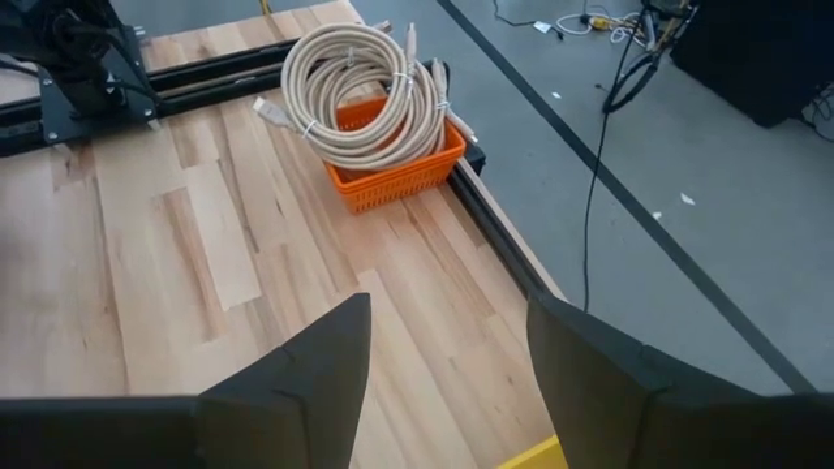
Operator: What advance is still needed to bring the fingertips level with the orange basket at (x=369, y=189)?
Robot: 0.351 metres
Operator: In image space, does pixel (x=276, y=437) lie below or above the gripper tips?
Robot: Below
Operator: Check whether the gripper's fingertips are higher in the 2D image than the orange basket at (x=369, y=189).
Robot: No
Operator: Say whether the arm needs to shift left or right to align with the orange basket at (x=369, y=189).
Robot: Left
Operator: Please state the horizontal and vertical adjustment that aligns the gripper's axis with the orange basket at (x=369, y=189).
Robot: 0.060 metres left, then 0.056 metres down
